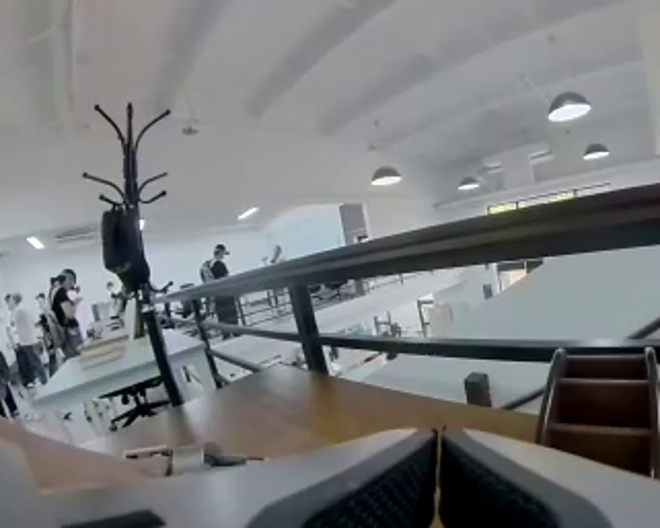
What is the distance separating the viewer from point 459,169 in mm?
5734

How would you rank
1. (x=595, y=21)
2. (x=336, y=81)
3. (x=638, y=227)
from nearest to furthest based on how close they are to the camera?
(x=638, y=227) → (x=595, y=21) → (x=336, y=81)

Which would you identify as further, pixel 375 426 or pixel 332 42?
pixel 332 42

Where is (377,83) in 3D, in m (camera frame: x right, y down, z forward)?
(0.558, -2.762, 4.413)

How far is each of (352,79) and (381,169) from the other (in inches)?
58.15

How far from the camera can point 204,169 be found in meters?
5.17

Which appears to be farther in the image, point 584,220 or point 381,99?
point 381,99

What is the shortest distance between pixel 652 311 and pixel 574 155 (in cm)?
468.7

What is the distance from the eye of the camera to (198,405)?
76.4 centimetres

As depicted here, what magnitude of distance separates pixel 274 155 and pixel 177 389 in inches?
191.17

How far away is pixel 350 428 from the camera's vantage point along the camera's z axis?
48.7 centimetres

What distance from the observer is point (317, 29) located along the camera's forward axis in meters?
3.36

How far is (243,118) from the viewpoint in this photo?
5.19 m

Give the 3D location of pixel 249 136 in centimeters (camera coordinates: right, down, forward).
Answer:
(-142.8, -211.2, 533.3)

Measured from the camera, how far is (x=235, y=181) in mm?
5307

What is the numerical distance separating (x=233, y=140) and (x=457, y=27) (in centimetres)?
380.3

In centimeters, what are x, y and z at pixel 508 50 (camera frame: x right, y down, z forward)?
(212.2, -295.5, 320.3)

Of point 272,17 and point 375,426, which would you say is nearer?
point 375,426

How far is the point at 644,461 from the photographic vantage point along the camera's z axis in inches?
4.68

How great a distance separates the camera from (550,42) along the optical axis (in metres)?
2.86

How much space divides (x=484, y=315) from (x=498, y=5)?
11.502ft

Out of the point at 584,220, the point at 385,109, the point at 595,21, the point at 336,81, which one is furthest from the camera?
the point at 385,109

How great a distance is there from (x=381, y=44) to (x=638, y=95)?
4.41 meters
